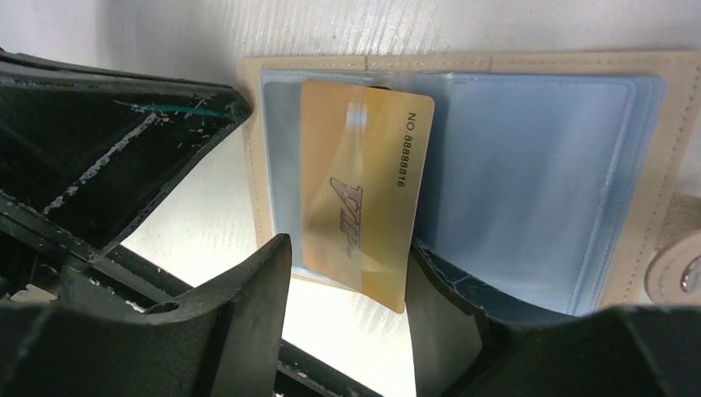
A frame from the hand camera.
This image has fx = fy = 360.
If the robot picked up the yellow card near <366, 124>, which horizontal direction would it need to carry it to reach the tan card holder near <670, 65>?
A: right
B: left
A
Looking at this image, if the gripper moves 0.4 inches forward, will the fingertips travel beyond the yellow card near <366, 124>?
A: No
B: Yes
A
